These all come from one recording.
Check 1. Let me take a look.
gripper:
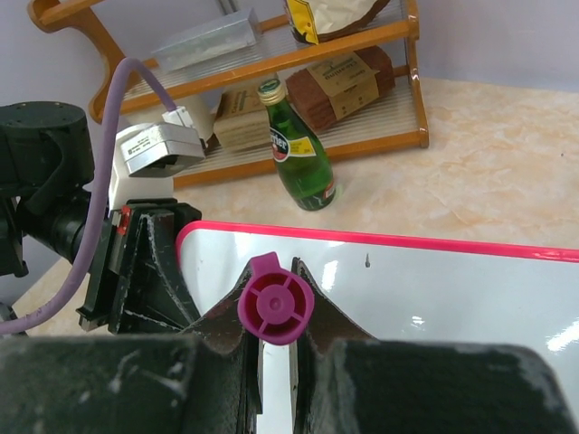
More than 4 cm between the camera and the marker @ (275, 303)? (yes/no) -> yes
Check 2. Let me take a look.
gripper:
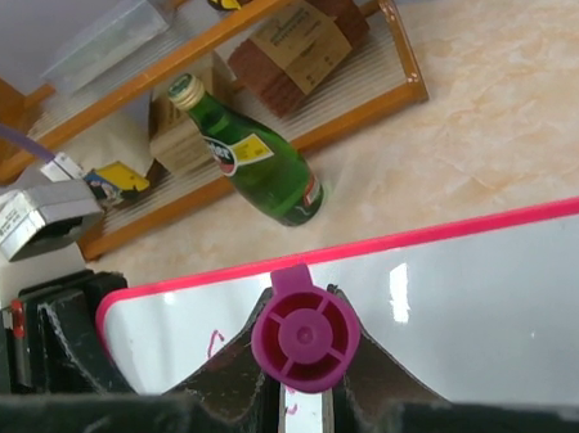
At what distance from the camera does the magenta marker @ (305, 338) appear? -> about 7.7 cm
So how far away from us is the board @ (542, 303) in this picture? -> about 16.9 cm
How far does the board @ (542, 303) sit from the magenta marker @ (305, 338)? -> about 12.7 cm
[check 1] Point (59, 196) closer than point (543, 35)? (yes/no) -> yes
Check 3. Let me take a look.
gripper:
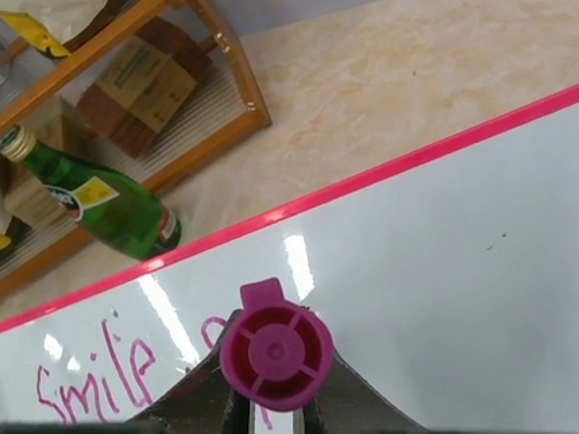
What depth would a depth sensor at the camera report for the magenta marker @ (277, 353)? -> about 7.9 cm
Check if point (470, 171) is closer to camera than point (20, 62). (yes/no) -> yes
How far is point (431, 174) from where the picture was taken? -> about 19.0 cm
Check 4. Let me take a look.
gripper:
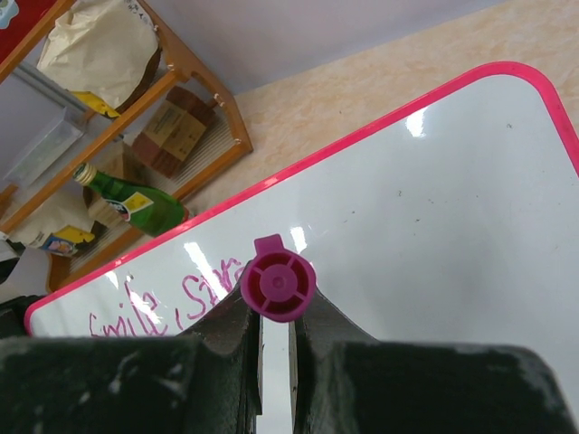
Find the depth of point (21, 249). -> about 33.1 cm
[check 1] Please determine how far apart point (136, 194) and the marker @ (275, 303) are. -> about 21.2 cm
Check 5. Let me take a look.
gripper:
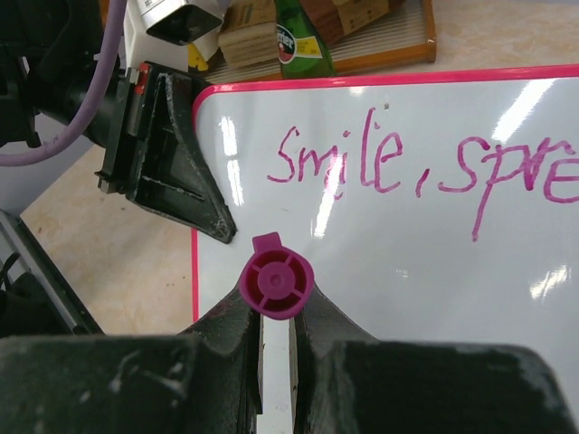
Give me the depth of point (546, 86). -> about 16.9 cm
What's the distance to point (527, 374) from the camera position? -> about 3.4 cm
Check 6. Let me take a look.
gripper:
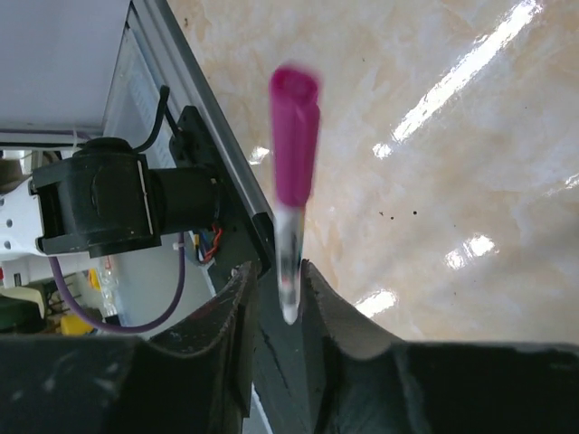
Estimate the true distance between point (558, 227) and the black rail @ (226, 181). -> about 25.8 cm
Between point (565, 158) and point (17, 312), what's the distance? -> about 526.2 cm
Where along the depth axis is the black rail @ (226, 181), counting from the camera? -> about 33.7 cm
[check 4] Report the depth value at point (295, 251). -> about 21.0 cm
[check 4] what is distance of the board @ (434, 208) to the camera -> about 18.3 cm
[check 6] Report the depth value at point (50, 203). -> about 26.9 cm
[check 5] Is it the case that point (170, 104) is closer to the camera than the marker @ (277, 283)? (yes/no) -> no
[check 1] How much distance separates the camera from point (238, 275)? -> about 24.0 cm
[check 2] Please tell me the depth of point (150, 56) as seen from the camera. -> about 55.5 cm
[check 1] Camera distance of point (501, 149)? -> about 45.4 cm
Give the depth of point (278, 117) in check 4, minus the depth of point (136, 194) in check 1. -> 32.5 cm
